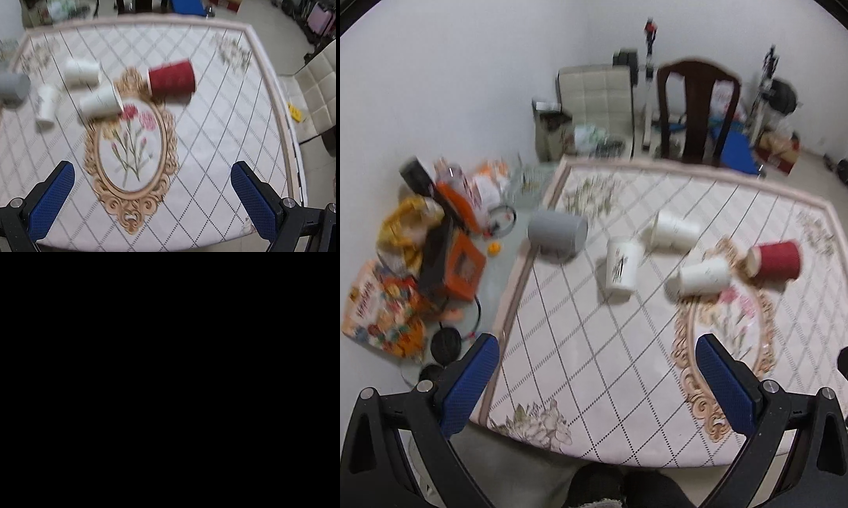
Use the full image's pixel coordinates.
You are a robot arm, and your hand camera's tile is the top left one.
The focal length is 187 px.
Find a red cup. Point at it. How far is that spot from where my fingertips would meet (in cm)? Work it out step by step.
Where the fingertips would meet: at (154, 160), depth ≈ 12.9 cm
Red cup: at (172, 82), depth ≈ 42.0 cm
Ahead = object depth − fingertip depth = 42.0 − 12.9 = 29.1 cm
Right of the fingertips ≈ 4.4 cm
Down from the fingertips ≈ -9.8 cm
Total distance = √(ahead² + right² + down²) = √(29.1² + 4.4² + (-9.8)²) = 31.0 cm
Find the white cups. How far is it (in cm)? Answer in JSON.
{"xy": [46, 104], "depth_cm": 39.6}
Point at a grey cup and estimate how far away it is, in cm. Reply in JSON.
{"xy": [10, 86], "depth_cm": 39.6}
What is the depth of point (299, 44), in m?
1.72
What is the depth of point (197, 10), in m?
1.45
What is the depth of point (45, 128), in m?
0.43
